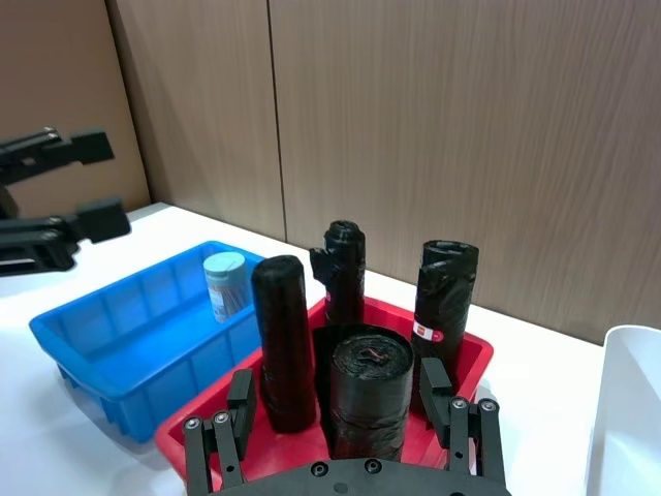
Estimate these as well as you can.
Need depth of the spot at pixel 587,357 from the camera.

450 mm

Estimate how far the spot at pixel 42,397 lies from the spot at pixel 542,20 in the physical scene.

619 mm

The spot at pixel 542,20 is how far from the camera?

384 mm

Estimate how far from the lens the spot at pixel 193,145 is.

769 mm

distance from camera to the spot at pixel 625,266?

423 mm

In three-dimensional space, how far apart are the spot at pixel 193,145 and the spot at pixel 166,407?

539 mm

Camera distance of the spot at pixel 42,397?

411 mm

which of the spot at pixel 55,99 and the spot at pixel 166,407 does the camera see from farther away

the spot at pixel 55,99

